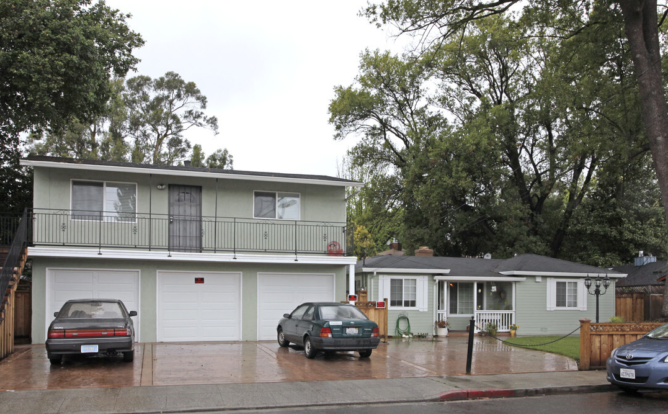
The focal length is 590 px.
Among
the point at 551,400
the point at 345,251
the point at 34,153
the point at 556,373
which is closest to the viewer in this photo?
the point at 551,400

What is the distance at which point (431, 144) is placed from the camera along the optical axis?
30.9 meters

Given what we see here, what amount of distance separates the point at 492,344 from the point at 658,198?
19312 millimetres

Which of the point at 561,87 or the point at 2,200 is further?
the point at 561,87

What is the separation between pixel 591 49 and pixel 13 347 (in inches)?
744

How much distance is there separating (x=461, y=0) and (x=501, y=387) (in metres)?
10.9

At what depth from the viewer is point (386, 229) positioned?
43.4 m

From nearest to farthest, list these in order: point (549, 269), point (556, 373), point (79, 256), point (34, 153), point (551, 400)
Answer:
point (551, 400), point (556, 373), point (79, 256), point (549, 269), point (34, 153)

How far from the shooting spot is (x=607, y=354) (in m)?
13.2

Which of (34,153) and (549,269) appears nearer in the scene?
(549,269)

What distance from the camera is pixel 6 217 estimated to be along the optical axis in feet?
53.9

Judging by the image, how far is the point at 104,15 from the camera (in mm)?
18602

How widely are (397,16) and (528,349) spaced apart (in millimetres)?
10375

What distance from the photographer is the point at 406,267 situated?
2099 cm

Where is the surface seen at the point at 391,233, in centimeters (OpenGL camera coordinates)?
(429, -197, -4419)

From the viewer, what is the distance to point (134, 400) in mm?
9133

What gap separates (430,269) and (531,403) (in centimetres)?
1147

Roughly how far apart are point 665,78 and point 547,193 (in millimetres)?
12779

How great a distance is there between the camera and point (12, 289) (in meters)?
14.0

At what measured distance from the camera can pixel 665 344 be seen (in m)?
10.3

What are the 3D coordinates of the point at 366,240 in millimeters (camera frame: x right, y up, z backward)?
(2170, -2264, -39563)

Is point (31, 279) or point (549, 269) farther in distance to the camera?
point (549, 269)

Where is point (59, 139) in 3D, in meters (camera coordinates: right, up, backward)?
(-16.90, 4.12, -35.70)
